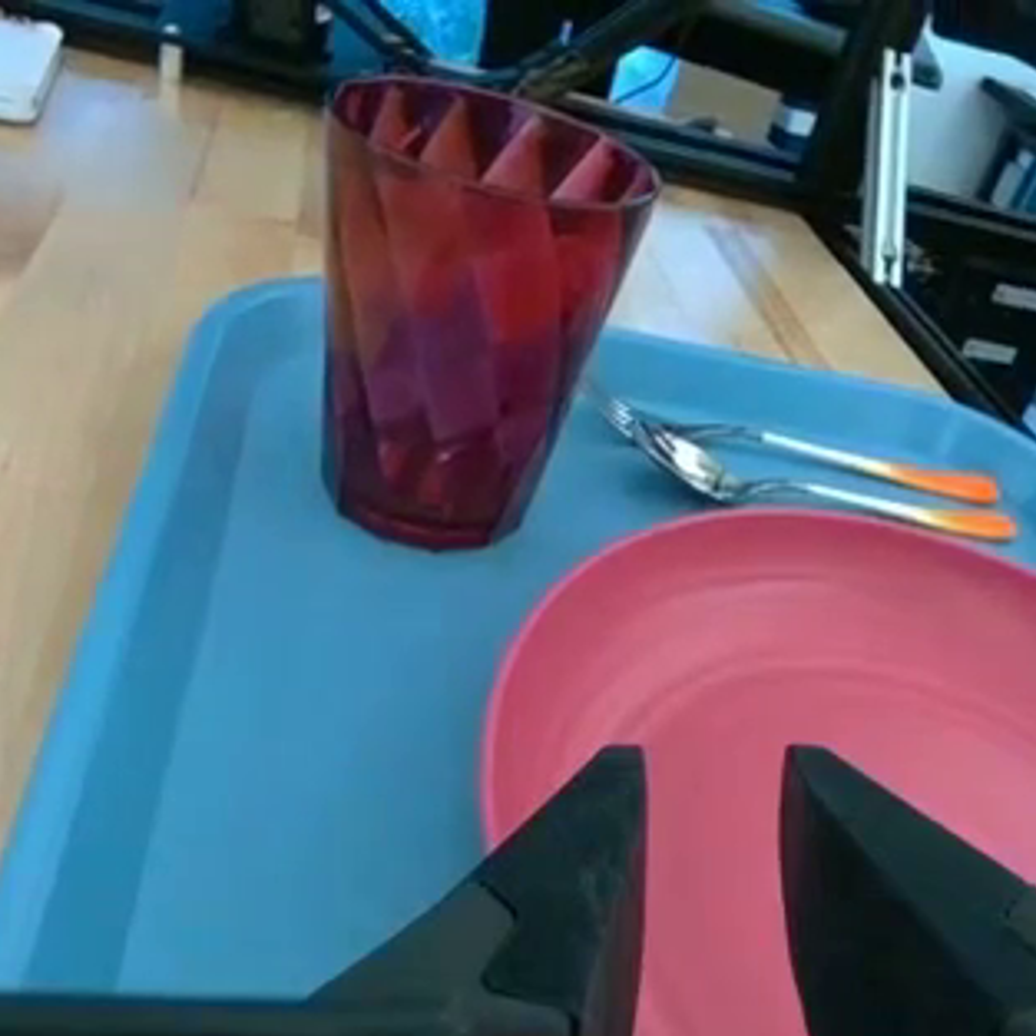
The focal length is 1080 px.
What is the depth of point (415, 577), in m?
0.320
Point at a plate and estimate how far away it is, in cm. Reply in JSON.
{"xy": [766, 630], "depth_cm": 33.1}
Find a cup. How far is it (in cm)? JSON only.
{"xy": [491, 196], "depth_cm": 26.0}
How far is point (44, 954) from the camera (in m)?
0.181
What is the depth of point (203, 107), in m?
0.594
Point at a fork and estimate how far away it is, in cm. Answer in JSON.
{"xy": [964, 484], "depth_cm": 46.0}
